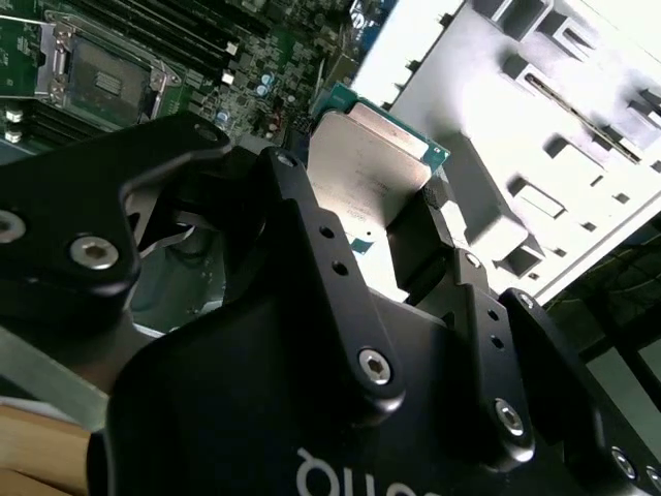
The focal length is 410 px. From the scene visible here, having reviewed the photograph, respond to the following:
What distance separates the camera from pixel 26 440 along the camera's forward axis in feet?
3.320

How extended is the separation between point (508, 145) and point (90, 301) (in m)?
0.378

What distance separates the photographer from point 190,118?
0.110m

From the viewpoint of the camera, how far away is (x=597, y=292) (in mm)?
1549

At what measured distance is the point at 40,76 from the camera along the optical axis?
1.033 ft

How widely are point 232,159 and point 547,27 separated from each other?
0.964 feet

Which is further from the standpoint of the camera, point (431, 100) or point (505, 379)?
point (431, 100)

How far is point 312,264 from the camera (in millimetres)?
80

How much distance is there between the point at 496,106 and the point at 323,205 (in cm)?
26.3

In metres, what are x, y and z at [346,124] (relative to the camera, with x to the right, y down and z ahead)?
(0.006, -0.040, 0.135)

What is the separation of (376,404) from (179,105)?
1.103ft

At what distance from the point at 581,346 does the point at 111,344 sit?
2.075 metres

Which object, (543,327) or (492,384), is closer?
(492,384)

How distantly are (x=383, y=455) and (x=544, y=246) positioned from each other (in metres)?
0.443

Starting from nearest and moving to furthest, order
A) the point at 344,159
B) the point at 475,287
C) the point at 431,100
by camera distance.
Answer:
the point at 475,287
the point at 344,159
the point at 431,100

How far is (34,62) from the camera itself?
0.320 meters

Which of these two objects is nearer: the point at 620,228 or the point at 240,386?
the point at 240,386

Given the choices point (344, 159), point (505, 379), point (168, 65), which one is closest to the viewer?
point (505, 379)

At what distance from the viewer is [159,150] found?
9.3 cm

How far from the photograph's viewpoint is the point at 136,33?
0.305 m

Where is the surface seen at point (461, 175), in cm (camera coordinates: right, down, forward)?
(10.7, -5.7, 32.9)

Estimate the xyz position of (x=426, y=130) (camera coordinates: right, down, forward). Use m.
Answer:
(0.086, -0.102, 0.361)

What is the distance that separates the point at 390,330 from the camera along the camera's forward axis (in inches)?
3.46
